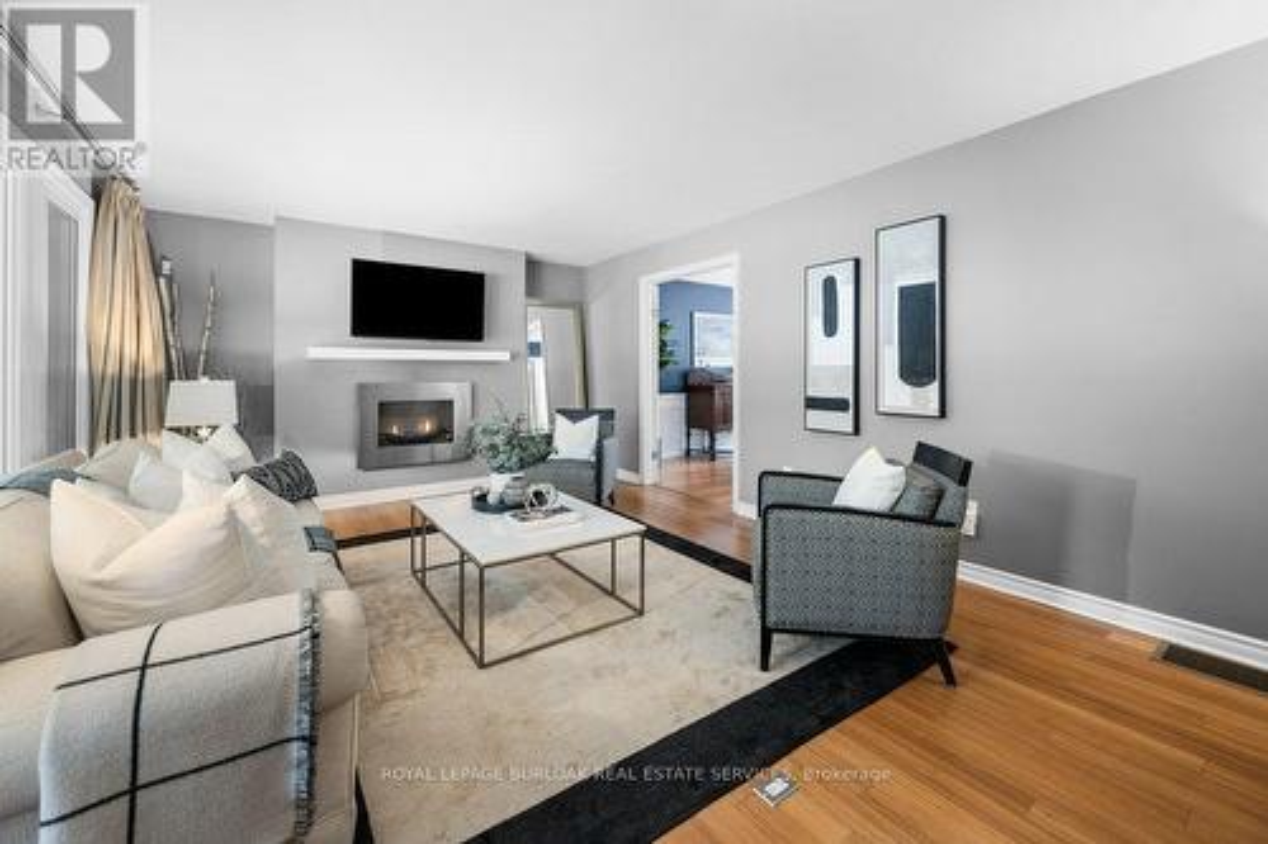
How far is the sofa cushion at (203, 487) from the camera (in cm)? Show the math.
Endpoints: (181, 486), (229, 486)
Real span ≈ 12.8 cm
Apparent span = 229 - 181 = 48 px
Focal length ≈ 550 px
Depth = focal length × real span / apparent span = 550 × 12.8 / 48 = 146.7 cm
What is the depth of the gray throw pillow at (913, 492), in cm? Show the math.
Endpoints: (928, 471), (911, 518)
Real span ≈ 18.2 cm
Apparent span = √((928 - 911)² + (518 - 471)²) = 50 px
Depth = focal length × real span / apparent span = 550 × 18.2 / 50 = 200.2 cm
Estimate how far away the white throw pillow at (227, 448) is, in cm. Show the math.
Endpoints: (216, 428), (253, 466)
Real span ≈ 27.1 cm
Apparent span = √((253 - 216)² + (466 - 428)²) = 53 px
Depth = focal length × real span / apparent span = 550 × 27.1 / 53 = 281.2 cm
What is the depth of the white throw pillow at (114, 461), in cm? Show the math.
Endpoints: (79, 471), (156, 441)
Real span ≈ 28.9 cm
Apparent span = √((156 - 79)² + (471 - 441)²) = 83 px
Depth = focal length × real span / apparent span = 550 × 28.9 / 83 = 191.5 cm
